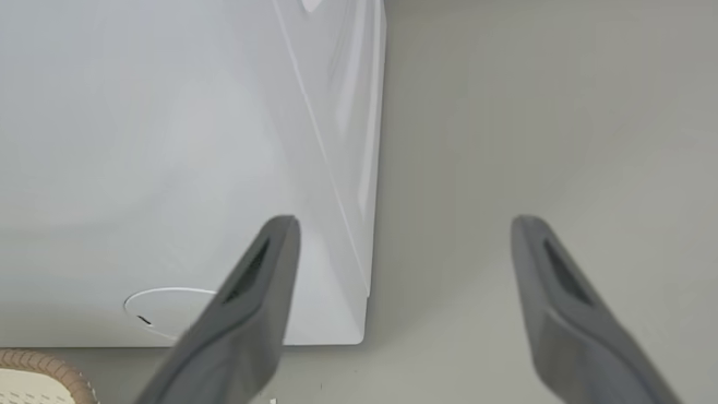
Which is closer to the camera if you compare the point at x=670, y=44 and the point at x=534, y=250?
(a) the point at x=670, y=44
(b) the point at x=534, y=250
b
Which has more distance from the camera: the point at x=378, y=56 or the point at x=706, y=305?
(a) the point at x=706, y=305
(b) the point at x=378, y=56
b
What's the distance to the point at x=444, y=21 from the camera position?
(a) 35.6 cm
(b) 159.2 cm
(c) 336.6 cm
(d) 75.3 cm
d
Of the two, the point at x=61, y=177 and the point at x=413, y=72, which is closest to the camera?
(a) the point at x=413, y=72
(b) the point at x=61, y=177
b
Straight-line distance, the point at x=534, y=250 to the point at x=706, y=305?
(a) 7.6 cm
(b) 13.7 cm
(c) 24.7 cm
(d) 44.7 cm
d
